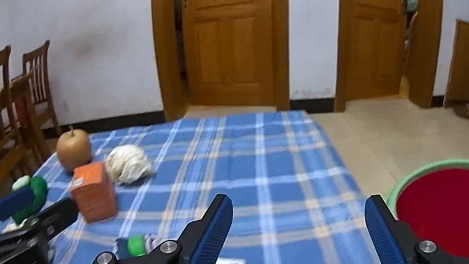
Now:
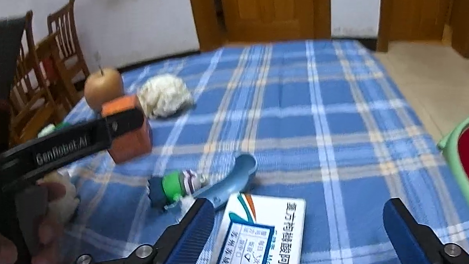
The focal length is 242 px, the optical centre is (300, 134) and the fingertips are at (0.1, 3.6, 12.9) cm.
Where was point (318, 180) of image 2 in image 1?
[258, 243]
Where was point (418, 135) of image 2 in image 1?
[353, 199]
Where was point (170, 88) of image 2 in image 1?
[133, 158]
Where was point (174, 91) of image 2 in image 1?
[137, 161]
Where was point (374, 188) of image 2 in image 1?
[309, 249]
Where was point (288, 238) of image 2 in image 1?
out of view
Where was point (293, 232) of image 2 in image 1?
out of view
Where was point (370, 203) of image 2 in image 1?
[305, 262]
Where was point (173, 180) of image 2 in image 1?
[136, 241]
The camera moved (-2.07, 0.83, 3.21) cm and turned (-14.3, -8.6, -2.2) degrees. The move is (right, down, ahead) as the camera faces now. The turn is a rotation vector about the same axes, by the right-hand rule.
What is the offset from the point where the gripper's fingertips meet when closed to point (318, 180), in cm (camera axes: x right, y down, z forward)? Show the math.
Match in image 1: (258, 243)
Lens distortion: too large to triangulate
Depth by eye ≈ 17.6 cm
Right of the camera = (x - centre x) * depth / focal length = (318 - 300) * 17.6 / 242 = 1.3 cm
Down from the camera = (y - centre y) * depth / focal length = (180 - 134) * 17.6 / 242 = 3.3 cm
Offset = (right, down, depth) - fingertips = (1.3, 3.3, 17.6) - (0.1, 3.6, 12.9) = (1.2, -0.3, 4.7) cm
Between the fingers? no
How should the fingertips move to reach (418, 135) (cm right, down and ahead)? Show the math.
Match in image 1: (353, 199)
Lens distortion: too large to triangulate
Depth by eye ≈ 20.8 cm
Right of the camera ≈ 11.2 cm
Down from the camera ≈ 0.0 cm
Offset = (right, down, depth) - fingertips = (11.2, 0.0, 20.8) - (0.1, 3.6, 12.9) = (11.1, -3.6, 7.9) cm
Between the fingers? no
